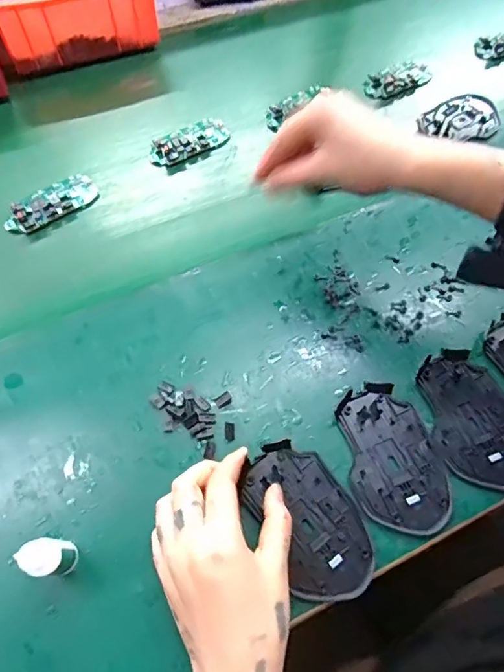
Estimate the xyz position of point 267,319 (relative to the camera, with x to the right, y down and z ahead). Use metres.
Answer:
(0.015, -0.015, 0.421)

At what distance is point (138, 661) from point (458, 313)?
0.38 meters

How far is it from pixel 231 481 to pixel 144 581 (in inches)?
3.85

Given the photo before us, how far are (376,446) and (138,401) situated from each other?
199mm

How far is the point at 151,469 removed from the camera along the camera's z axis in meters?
0.36

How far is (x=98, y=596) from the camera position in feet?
1.05

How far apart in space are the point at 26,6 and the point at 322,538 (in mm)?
649

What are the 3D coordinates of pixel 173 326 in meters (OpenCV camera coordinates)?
(-0.072, -0.009, 0.418)

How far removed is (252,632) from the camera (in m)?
0.27

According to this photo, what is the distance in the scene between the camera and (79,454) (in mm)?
363

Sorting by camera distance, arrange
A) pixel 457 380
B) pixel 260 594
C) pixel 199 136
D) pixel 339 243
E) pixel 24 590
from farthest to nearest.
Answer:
pixel 199 136 → pixel 339 243 → pixel 457 380 → pixel 24 590 → pixel 260 594

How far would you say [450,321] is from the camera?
0.43 m

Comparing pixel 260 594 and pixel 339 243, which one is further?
pixel 339 243

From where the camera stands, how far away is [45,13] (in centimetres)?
54.5

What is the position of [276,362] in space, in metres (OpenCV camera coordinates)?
(0.022, 0.023, 0.402)

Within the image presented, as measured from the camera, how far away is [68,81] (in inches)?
23.83

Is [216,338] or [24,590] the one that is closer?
[24,590]

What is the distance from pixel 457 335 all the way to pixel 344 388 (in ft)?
0.40

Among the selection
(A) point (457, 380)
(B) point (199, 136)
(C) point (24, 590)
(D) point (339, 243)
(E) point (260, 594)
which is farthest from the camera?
(B) point (199, 136)

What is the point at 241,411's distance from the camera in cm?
38.0

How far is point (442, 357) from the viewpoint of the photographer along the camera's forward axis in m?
0.41

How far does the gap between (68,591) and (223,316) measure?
243 millimetres

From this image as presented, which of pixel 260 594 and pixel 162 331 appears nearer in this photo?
pixel 260 594
